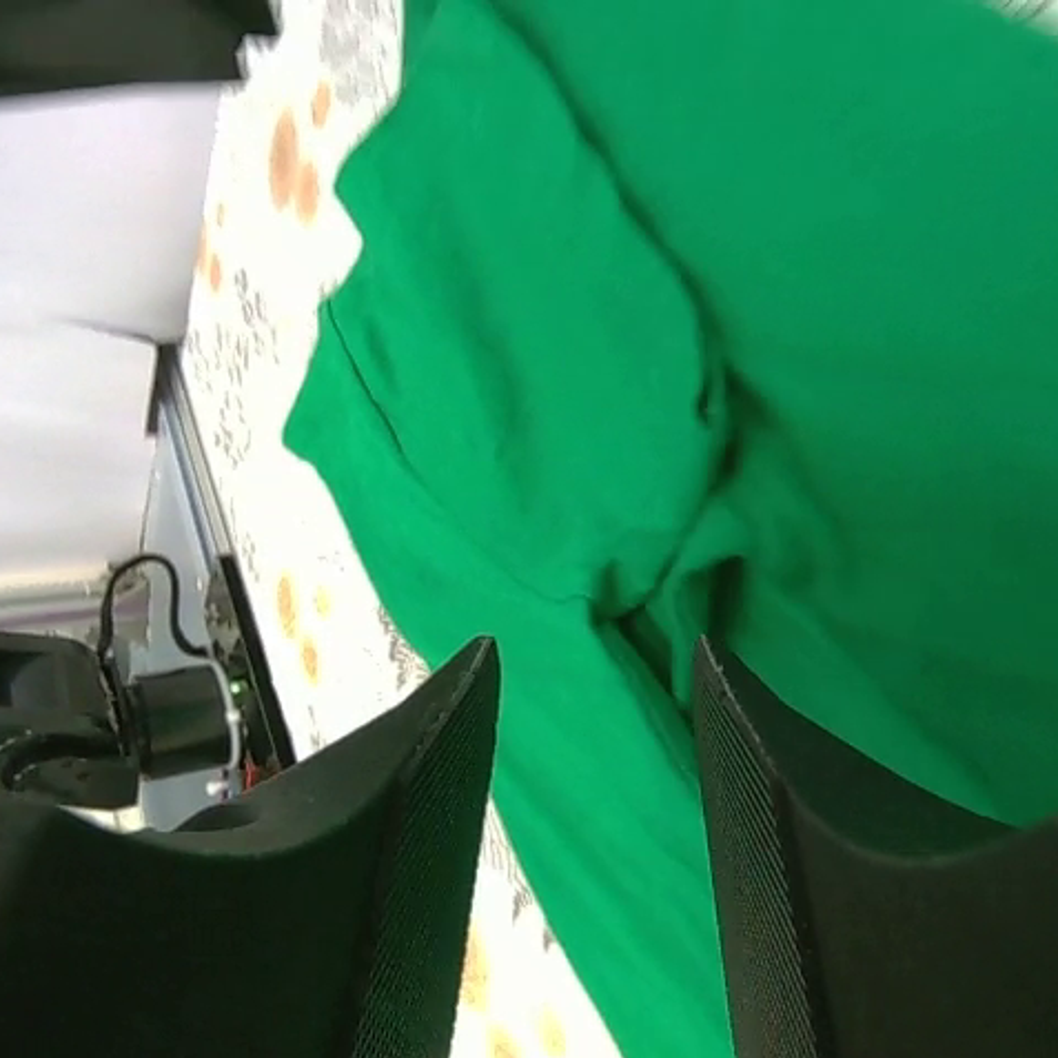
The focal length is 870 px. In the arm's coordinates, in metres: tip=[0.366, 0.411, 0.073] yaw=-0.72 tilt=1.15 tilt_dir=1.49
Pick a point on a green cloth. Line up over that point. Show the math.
Green cloth: pixel (855, 338)
Going straight down, the gripper lands at: (774, 630)
Offset right in the picture ≈ 0.019 m
Offset up in the picture ≈ 0.056 m
Picture right, in the arm's axes = (cos(yaw), sin(yaw)) = (cos(-0.72), sin(-0.72)) = (0.752, -0.659)
Picture up, in the arm's axes = (-sin(yaw), cos(yaw)) = (0.659, 0.752)
Move = offset right · picture right + offset up · picture up = 0.019 · (0.752, -0.659) + 0.056 · (0.659, 0.752) = (0.051, 0.030) m
New position = tip + move = (0.366, 0.411) + (0.051, 0.030) = (0.417, 0.441) m
Distance to move = √(0.051² + 0.030²) = 0.059 m
Lined up before the move (within 0.02 m)? 0.059 ≥ 0.02, so no
